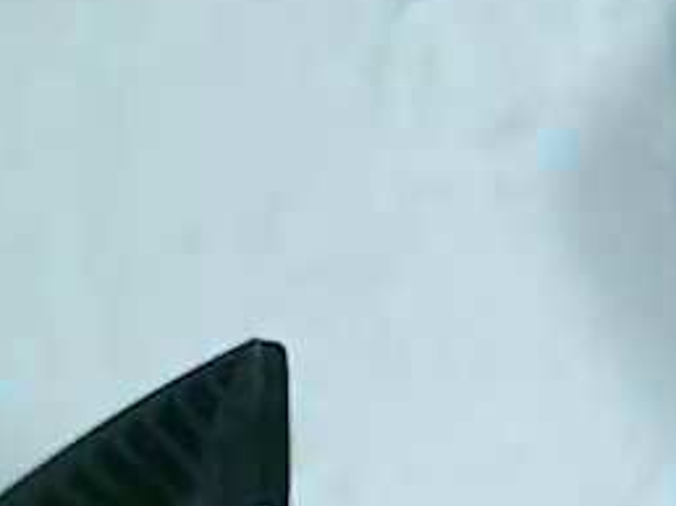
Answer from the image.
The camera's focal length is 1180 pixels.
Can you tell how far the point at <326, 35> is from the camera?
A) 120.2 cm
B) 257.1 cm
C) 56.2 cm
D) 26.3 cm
D)
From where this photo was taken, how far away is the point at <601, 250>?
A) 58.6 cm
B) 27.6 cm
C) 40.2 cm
B)
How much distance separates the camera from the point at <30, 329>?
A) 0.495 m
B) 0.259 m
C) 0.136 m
B)
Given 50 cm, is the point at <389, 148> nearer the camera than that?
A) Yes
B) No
A)
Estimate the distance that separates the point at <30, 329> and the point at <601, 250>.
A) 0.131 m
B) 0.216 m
A)
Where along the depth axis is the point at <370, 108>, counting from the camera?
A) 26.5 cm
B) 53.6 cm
A)
